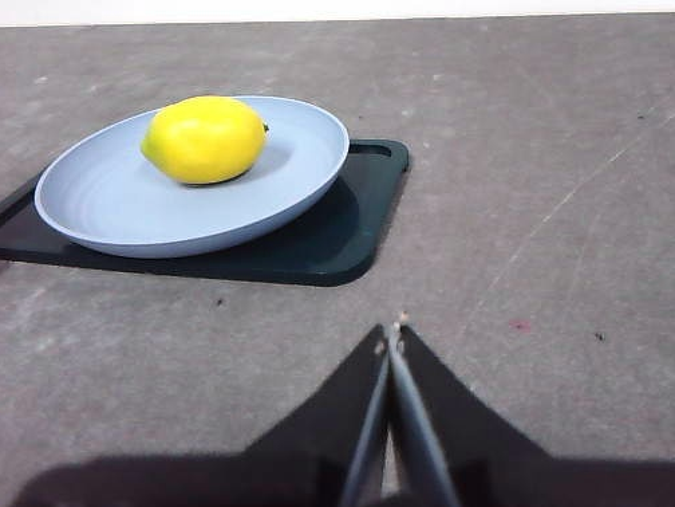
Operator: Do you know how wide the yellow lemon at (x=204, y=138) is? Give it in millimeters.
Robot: My estimate is 77 mm.
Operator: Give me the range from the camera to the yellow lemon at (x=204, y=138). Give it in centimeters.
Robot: Its depth is about 38 cm.
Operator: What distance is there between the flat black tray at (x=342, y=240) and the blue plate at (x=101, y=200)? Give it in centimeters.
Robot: They're about 17 cm apart.
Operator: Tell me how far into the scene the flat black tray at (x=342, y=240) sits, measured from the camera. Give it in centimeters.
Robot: 35 cm, roughly.
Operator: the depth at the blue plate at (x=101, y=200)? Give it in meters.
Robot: It's roughly 0.40 m from the lens.
